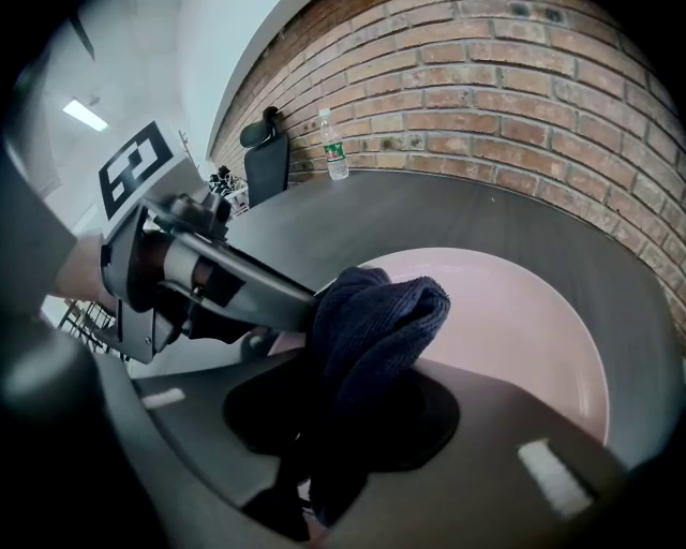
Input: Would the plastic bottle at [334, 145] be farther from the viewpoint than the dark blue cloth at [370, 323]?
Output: Yes
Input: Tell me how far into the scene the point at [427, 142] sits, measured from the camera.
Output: Depth: 341 mm.
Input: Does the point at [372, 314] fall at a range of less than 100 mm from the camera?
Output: Yes
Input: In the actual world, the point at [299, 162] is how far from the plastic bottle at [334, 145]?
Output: Best guess: 433 mm.
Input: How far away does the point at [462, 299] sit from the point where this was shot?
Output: I'd estimate 117 mm.
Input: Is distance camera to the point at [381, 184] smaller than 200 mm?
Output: No
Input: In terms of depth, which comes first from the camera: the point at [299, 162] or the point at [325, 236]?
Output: The point at [325, 236] is in front.
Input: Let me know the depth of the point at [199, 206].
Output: Estimated at 77 mm.
